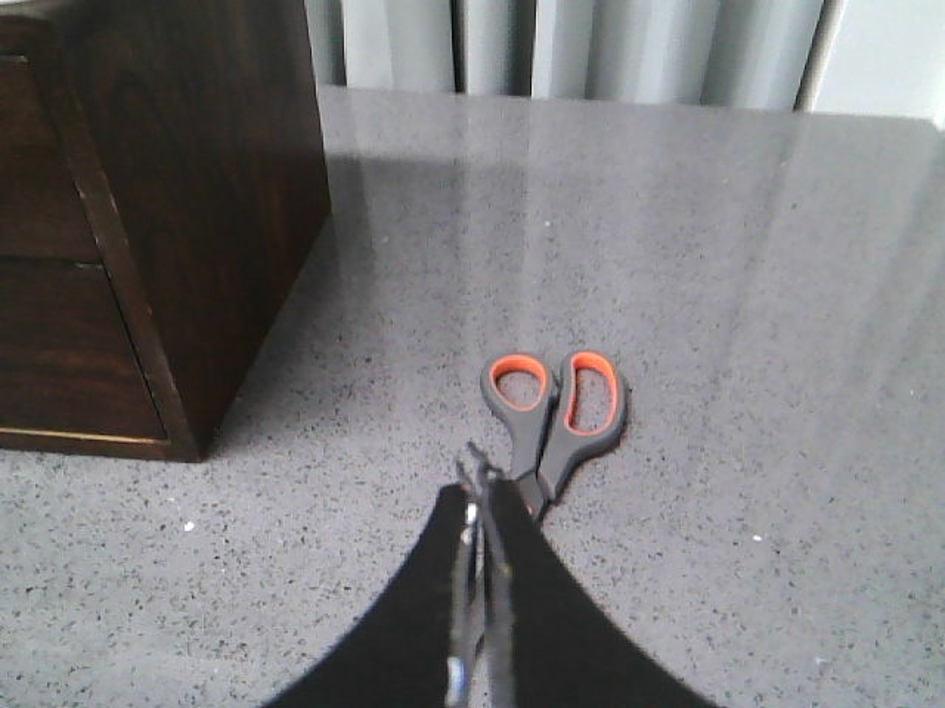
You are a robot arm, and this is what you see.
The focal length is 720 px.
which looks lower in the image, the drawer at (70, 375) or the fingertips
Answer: The fingertips
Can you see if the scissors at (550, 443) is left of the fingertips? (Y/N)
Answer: N
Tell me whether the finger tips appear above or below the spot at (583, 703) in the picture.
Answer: Above
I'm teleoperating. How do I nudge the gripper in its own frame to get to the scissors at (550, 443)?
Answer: Right: 0.038 metres; down: 0.102 metres; forward: 0.214 metres
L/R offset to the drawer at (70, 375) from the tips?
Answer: Left: 0.176 metres
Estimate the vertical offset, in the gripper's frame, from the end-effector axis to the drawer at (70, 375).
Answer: Down: 0.056 metres
